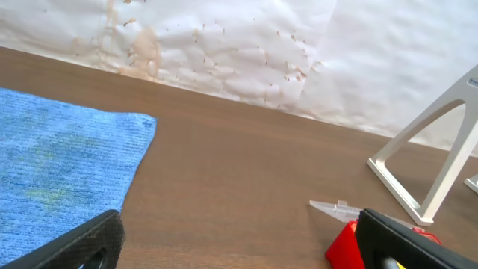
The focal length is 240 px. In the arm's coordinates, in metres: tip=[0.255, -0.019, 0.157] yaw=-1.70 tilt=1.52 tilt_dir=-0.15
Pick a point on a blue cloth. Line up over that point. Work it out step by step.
Blue cloth: at (73, 146)
Where the gripper would land: below the picture
Error right in the picture ≈ -0.194 m
Error up in the picture ≈ 0.196 m
Picture right, in the arm's axes = (cos(yaw), sin(yaw)) = (cos(-1.70), sin(-1.70)) = (-0.129, -0.992)
Picture up, in the arm's axes = (-sin(yaw), cos(yaw)) = (0.992, -0.129)
Move = error right × picture right + error up × picture up = -0.194 × (-0.129, -0.992) + 0.196 × (0.992, -0.129) = (0.219, 0.167) m
Target = tip + move = (0.255, -0.019) + (0.219, 0.167) = (0.474, 0.148) m
Distance to move = √(0.219² + 0.167²) = 0.275 m
Already lined up (within 0.02 m)? 0.275 ≥ 0.02, so no
